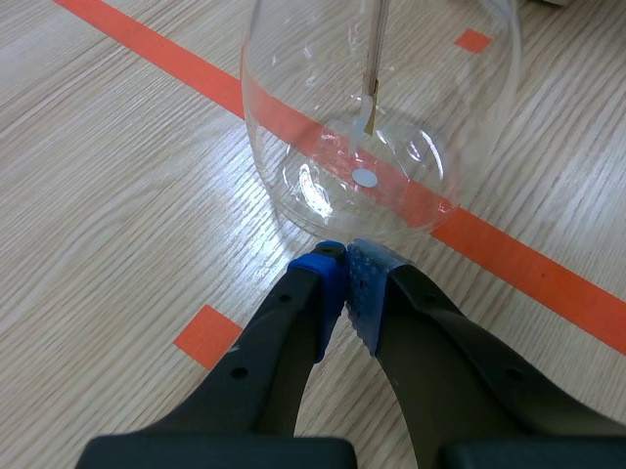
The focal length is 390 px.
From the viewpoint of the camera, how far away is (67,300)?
160 mm

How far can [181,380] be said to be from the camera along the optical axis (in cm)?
14.4

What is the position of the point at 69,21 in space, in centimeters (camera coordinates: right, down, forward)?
(-15.6, -14.0, 24.1)

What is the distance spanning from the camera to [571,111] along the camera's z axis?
7.44 inches

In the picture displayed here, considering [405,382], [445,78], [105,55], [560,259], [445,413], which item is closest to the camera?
[445,413]

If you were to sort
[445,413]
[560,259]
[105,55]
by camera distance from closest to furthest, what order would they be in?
[445,413] < [560,259] < [105,55]

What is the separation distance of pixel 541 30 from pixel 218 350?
241 millimetres

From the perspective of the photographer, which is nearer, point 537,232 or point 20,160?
point 537,232

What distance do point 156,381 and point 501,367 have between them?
120mm

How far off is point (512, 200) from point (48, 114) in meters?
0.241

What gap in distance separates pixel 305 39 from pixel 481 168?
125 millimetres

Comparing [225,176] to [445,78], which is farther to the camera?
[445,78]

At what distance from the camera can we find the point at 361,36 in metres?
0.220

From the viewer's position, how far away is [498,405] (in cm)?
7.5

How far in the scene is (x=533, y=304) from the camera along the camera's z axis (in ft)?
0.489

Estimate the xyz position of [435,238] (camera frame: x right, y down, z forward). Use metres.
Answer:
(0.051, -0.001, 0.164)

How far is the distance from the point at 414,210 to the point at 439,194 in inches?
0.57

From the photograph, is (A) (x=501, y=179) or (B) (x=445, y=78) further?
(B) (x=445, y=78)

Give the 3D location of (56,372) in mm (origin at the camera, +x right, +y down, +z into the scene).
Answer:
(-100, 51, 147)

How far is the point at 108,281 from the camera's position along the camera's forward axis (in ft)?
0.533

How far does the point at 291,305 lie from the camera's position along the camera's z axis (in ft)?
0.354

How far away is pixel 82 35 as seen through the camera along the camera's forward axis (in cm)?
23.5

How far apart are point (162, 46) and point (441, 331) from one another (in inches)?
8.92
